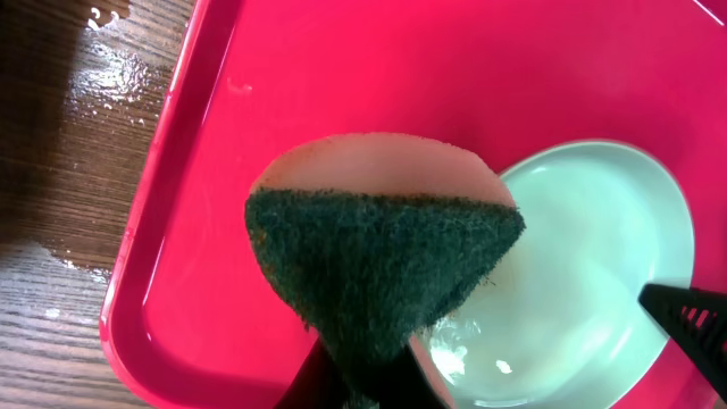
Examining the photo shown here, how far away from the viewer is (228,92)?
6.09 inches

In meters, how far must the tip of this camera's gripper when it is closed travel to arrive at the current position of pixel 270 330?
0.106

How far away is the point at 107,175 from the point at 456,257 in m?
0.151

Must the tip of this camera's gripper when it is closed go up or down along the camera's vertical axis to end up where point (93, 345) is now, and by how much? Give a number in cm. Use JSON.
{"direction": "down", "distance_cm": 3.1}

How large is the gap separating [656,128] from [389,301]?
9.19 inches

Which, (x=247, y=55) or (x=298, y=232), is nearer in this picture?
(x=298, y=232)

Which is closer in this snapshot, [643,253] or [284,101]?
[284,101]

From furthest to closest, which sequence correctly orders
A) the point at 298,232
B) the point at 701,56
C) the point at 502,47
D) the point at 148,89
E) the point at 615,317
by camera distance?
the point at 615,317 > the point at 701,56 > the point at 502,47 > the point at 148,89 > the point at 298,232

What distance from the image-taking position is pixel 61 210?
5.95 inches

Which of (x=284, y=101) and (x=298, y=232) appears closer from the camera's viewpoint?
(x=298, y=232)

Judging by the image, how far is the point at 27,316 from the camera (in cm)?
15.8

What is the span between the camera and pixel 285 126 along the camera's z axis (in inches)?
6.46

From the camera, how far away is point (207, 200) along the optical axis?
16.3 cm

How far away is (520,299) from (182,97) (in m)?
0.207

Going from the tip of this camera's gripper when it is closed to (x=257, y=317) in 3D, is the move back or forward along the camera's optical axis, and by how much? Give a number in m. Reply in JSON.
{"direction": "forward", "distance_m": 0.088}

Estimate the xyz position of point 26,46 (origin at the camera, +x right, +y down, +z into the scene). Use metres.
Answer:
(-0.125, -0.059, 0.135)

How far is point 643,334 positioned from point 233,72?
0.294 m

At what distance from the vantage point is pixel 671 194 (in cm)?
21.2

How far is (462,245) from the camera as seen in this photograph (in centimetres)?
7.0

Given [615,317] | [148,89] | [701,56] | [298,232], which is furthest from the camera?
[615,317]

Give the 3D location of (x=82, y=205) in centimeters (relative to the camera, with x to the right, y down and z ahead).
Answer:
(-11.8, 0.0, 15.3)

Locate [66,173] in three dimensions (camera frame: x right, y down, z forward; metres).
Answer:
(-0.121, -0.013, 0.148)

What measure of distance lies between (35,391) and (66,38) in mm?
156

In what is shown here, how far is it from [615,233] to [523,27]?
0.449 ft

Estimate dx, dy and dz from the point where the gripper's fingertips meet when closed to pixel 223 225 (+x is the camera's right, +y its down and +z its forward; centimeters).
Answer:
(-6.3, -2.5, 7.2)

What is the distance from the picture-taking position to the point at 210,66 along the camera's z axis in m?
0.146

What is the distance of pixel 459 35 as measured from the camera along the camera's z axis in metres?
0.174
